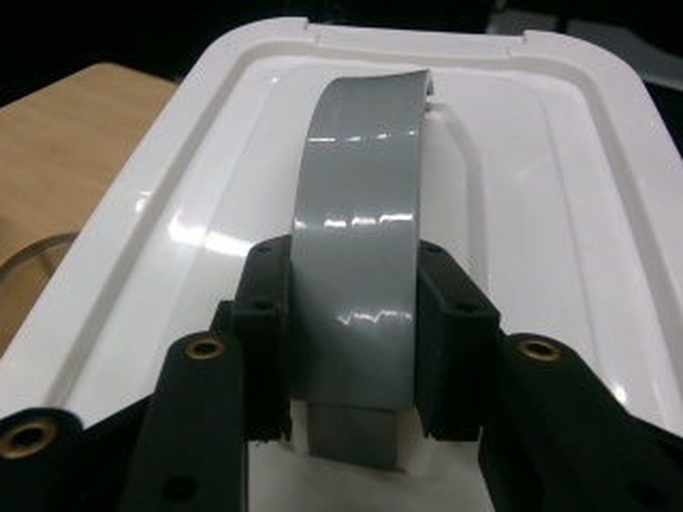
Q: I'd like the distance from the camera to the spot at column 415, row 261.
1) 18 cm
2) 34 cm
3) 5 cm
4) 9 cm
A: 4)
Q: Need depth of the spot at column 536, row 218 from the camera.
1) 4 cm
2) 17 cm
3) 8 cm
A: 2)
Q: Quick check: how far is the spot at column 415, row 261 from the spot at column 363, row 385?
1) 1 cm
2) 3 cm
A: 2)
